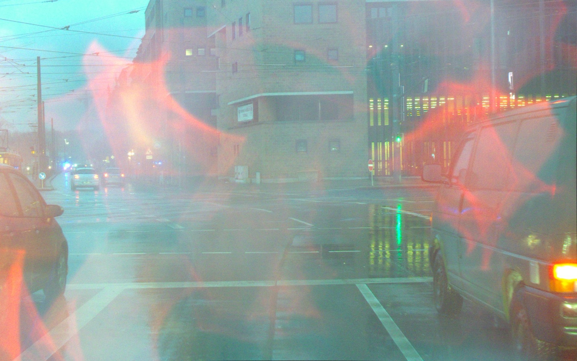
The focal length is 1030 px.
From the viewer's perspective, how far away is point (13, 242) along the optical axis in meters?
8.52

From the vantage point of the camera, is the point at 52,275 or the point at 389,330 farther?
the point at 389,330

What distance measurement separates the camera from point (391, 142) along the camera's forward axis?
75.0 metres

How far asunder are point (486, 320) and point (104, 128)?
46.0 feet

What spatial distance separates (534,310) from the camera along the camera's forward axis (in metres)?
6.13

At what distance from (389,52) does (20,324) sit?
2672 inches

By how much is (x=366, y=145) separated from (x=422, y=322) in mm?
69223

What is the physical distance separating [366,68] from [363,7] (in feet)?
14.4

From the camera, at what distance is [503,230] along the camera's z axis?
287 inches

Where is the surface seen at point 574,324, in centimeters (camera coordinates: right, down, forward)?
(169, 86, 605)

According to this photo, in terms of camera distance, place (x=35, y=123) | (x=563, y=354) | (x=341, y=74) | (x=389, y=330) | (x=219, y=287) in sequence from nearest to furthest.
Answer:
(x=563, y=354), (x=389, y=330), (x=219, y=287), (x=35, y=123), (x=341, y=74)

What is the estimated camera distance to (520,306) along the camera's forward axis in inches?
279

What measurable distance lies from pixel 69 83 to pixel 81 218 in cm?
1113

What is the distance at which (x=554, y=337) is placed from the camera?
6.12m

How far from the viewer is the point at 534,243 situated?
6225 mm

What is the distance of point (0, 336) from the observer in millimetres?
8422

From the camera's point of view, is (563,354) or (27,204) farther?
(27,204)

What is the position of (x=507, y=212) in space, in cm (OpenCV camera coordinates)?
(151, 24, 707)

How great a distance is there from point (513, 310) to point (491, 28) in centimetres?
4481

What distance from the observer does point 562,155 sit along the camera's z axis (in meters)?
6.16

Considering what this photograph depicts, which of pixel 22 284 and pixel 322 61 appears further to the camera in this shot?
pixel 322 61

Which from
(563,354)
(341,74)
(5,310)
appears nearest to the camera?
(563,354)

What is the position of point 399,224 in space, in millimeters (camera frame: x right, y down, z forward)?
(690, 290, 6293)
